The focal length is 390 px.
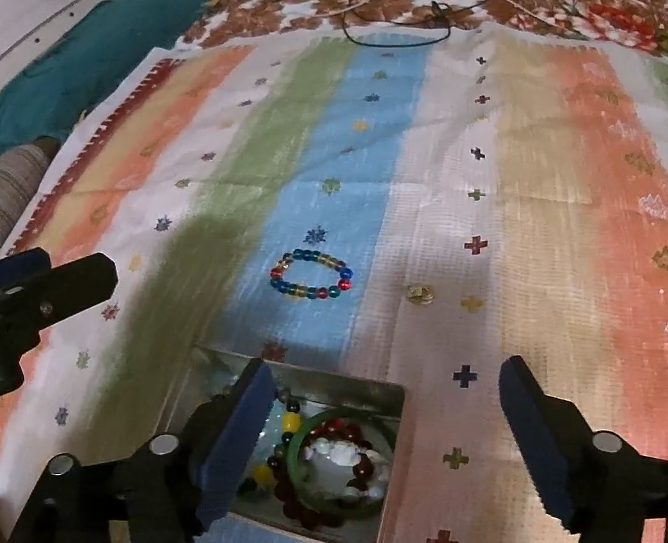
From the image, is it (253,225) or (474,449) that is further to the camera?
(253,225)

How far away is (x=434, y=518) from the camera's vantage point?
0.649 ft

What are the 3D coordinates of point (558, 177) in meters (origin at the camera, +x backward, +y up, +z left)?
(-0.329, 0.092, -0.215)

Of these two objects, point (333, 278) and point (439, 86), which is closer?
point (333, 278)

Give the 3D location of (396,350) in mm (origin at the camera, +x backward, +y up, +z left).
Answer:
(-272, -56, -43)

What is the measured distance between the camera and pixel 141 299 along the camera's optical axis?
0.349 meters

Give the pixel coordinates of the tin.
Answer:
(391, 497)

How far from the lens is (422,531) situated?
0.637 feet

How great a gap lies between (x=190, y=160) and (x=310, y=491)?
1.352ft

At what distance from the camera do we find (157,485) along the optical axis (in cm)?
6.7

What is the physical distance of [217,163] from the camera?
0.453 meters

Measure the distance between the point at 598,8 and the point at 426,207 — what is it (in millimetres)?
646

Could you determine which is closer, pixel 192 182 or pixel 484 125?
pixel 484 125

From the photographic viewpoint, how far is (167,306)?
0.338 m

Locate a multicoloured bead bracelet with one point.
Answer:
(312, 275)

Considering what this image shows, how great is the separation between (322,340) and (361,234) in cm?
10.3

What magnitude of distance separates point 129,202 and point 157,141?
0.133 meters

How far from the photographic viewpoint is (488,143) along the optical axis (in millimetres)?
372

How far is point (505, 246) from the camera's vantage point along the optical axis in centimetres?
29.9
